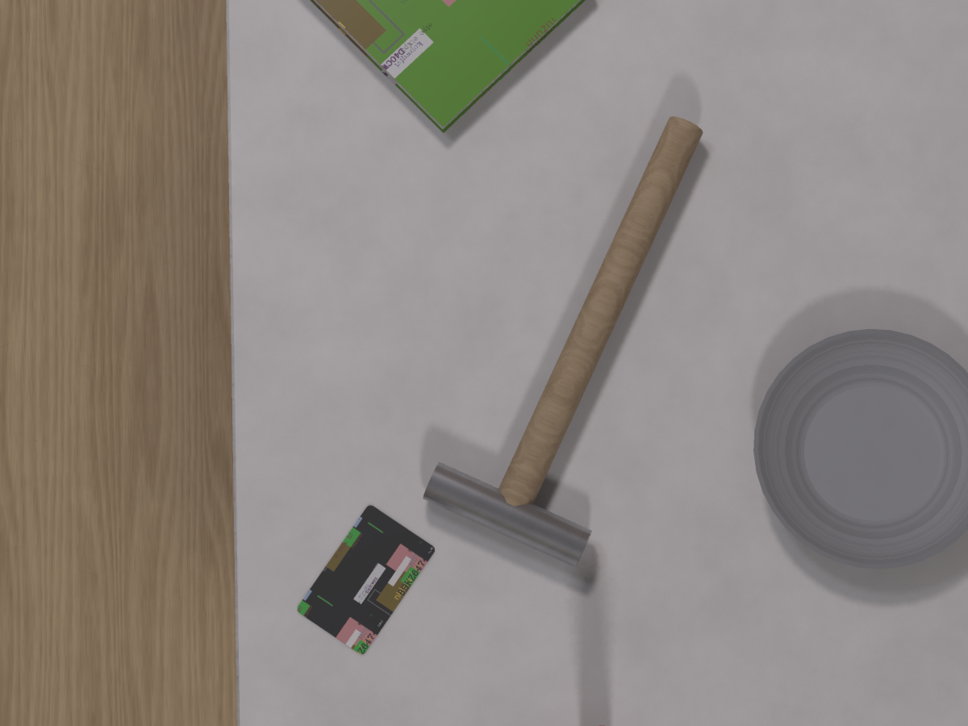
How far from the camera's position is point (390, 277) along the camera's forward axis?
235.9 centimetres

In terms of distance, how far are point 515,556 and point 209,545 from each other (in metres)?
0.782

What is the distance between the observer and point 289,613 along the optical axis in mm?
2313

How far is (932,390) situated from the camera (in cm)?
233.4

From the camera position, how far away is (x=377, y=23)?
2378 mm

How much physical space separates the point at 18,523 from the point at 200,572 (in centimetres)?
16.4

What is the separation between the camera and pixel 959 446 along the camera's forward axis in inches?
91.62

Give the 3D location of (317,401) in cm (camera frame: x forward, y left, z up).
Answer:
(234.2, 11.1, -2.5)

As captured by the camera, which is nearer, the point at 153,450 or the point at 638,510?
the point at 638,510

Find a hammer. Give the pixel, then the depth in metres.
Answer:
(572, 372), 2.320 metres

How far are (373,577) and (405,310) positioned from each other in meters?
0.181

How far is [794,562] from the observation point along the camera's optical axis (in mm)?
2321

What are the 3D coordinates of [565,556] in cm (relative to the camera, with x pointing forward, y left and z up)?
(230.0, -5.3, -12.6)

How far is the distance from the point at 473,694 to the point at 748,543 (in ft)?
0.679

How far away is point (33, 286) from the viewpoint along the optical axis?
3.105m

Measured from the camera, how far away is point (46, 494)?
3067 millimetres

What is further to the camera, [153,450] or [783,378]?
[153,450]
